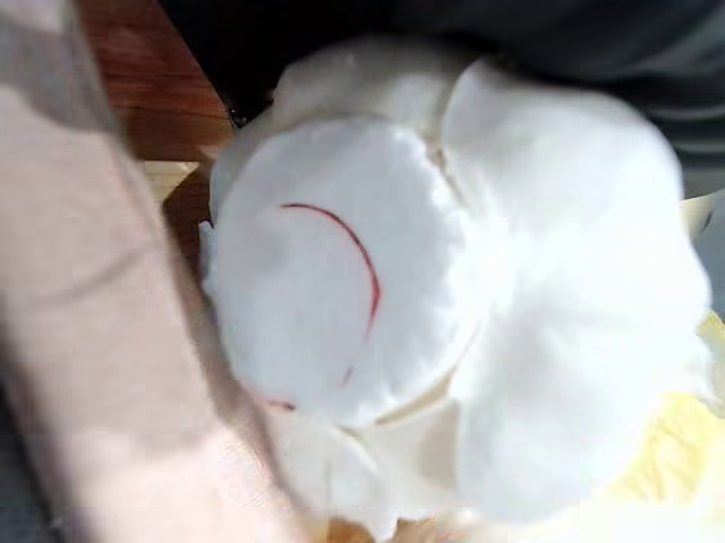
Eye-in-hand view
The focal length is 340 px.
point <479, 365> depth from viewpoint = 2.5 inches.
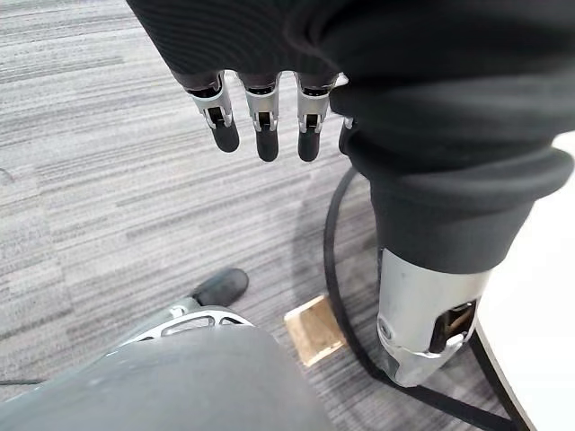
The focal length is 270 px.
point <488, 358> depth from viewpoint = 10.5 inches.
